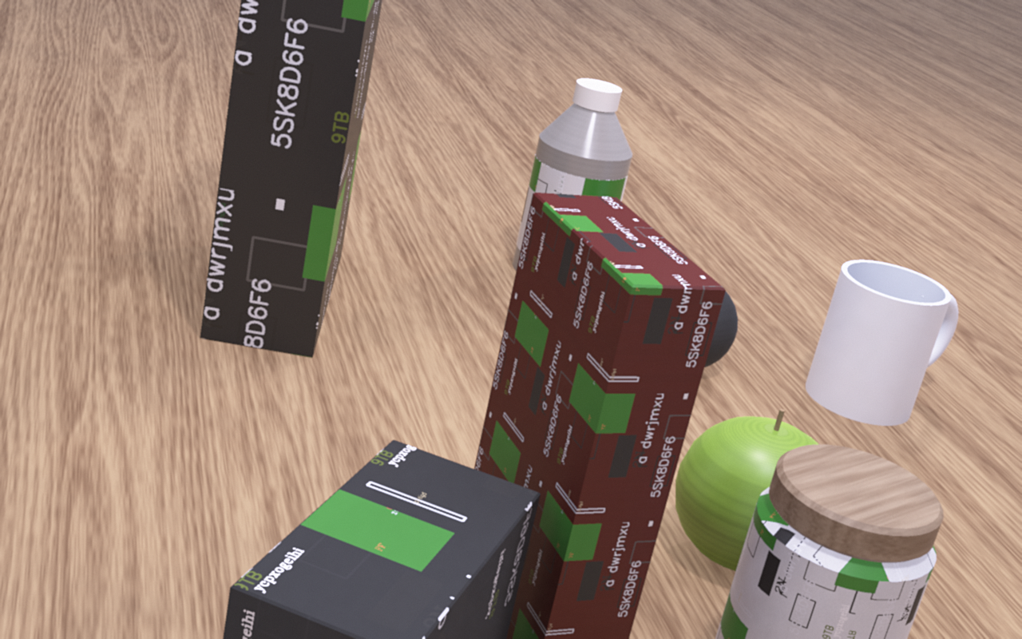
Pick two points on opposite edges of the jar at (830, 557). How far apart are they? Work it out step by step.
Physical span ≈ 6.8 cm
Edges: (748, 532), (925, 586)
Span in the image = √((925 − 748)² + (586 − 532)²) = 185 px
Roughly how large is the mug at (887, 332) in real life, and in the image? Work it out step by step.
Physical span ≈ 10.1 cm
Edges: (860, 421), (907, 269)
Span in the image = √((907 − 860)² + (421 − 269)²) = 159 px
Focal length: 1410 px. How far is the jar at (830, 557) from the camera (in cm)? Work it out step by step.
Depth = focal length × physical span / span in the image = 1410 × 6.8 / 185 = 51.8 cm
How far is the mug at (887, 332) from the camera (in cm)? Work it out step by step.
Depth = focal length × physical span / span in the image = 1410 × 10.1 / 159 = 89.6 cm
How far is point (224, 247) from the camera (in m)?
0.742
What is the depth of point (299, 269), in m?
0.748
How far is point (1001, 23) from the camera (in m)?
2.612
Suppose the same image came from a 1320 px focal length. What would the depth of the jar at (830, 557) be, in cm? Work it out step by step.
Depth = focal length × physical span / span in the image = 1320 × 6.8 / 185 = 48.5 cm
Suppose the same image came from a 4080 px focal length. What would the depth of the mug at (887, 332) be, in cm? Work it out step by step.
Depth = focal length × physical span / span in the image = 4080 × 10.1 / 159 = 259.2 cm
